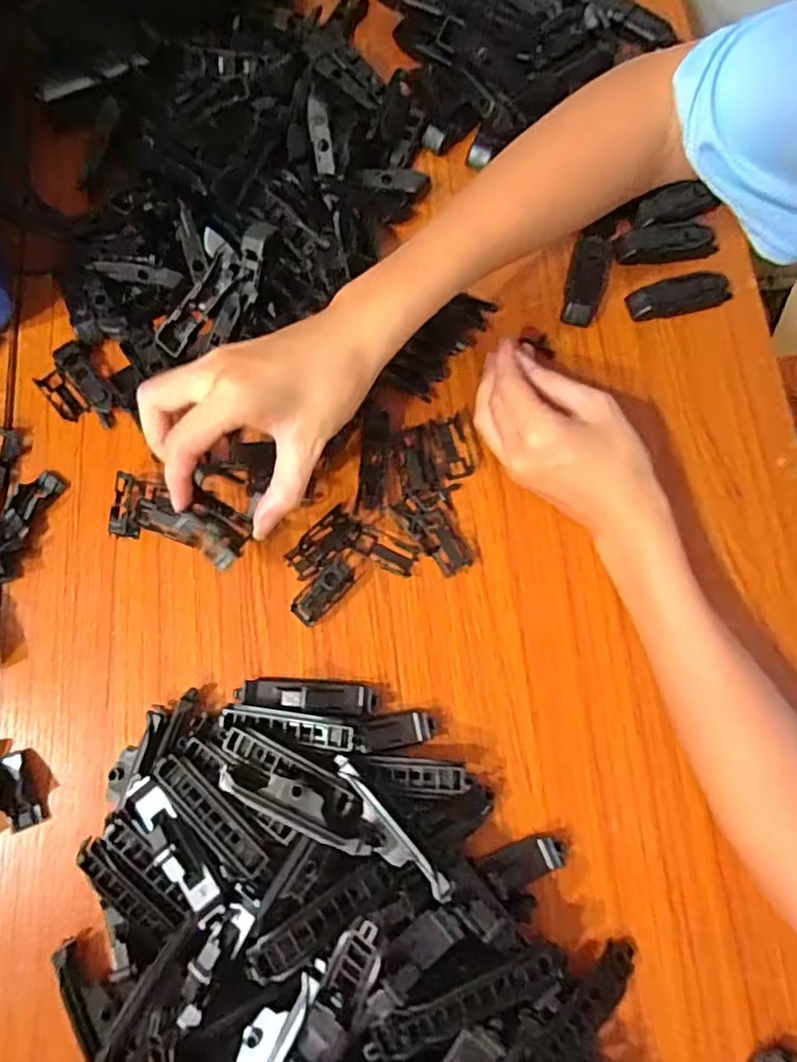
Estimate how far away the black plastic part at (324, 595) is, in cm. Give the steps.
Edges: (297, 618), (351, 563)
Actual size: about 4.6 cm
Size in pixels = sqrt((351 - 297)^2 + (618 - 563)^2) = 77 px
Focal length: about 610 px
Distance from the camera = focal length * actual size / size in pixels = 610 * 4.6 / 77 = 36.4 cm
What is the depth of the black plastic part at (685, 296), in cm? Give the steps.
Edges: (626, 309), (730, 283)
Actual size: about 7.0 cm
Size in pixels = sqrt((730 - 626)^2 + (309 - 283)^2) = 107 px
Distance from the camera = focal length * actual size / size in pixels = 610 * 7.0 / 107 = 39.9 cm
